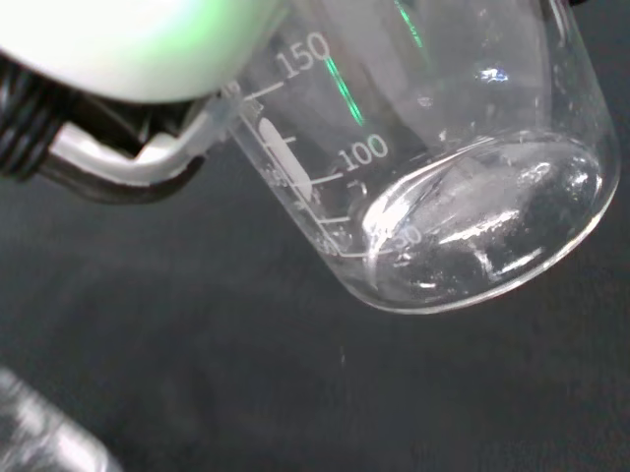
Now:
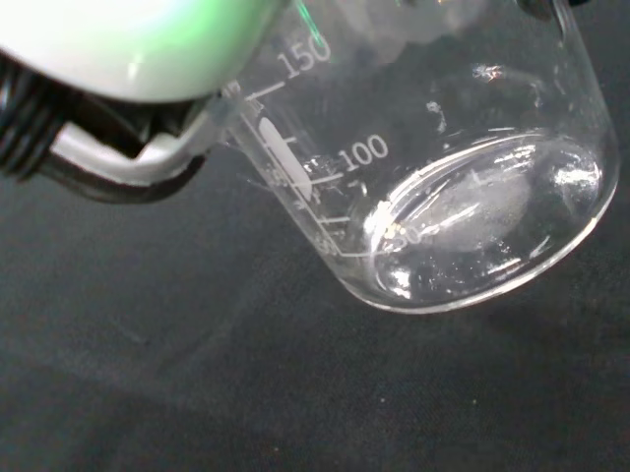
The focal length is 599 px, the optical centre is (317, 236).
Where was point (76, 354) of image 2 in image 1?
[147, 255]
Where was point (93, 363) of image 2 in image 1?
[165, 262]
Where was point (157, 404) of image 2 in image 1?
[231, 289]
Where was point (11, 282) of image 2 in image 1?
[61, 198]
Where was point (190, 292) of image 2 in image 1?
[240, 213]
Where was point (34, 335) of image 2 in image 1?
[101, 241]
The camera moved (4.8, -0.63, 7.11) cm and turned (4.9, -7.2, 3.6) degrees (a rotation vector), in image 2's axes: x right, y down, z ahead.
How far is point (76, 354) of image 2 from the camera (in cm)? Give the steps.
Match in image 1: (147, 255)
Lens distortion: small
Corrected for the turn = (147, 255) rotated by (-4.9, 7.2, -3.6) degrees = (228, 313)
Shift in x = 228 − 76 = 152 px
Pixels from centre = 228 − 317 = -89 px
Depth = (focal length × move right − pixels from centre × move ahead) / shift = (599 × 4.8 − (-89) × 7.11) / 152 = (2875.2 − (-632.79)) / 152 = 3507.99 / 152 = 23.1 cm
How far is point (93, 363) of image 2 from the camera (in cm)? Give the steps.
Match in image 1: (165, 262)
Lens distortion: small
Corrected for the turn = (165, 262) rotated by (-4.9, 7.2, -3.6) degrees = (246, 320)
Shift in x = 246 − 93 = 153 px
Pixels from centre = 246 − 317 = -71 px
Depth = (focal length × move right − pixels from centre × move ahead) / shift = (599 × 4.8 − (-71) × 7.11) / 153 = (2875.2 − (-504.81)) / 153 = 3380.01 / 153 = 22.1 cm
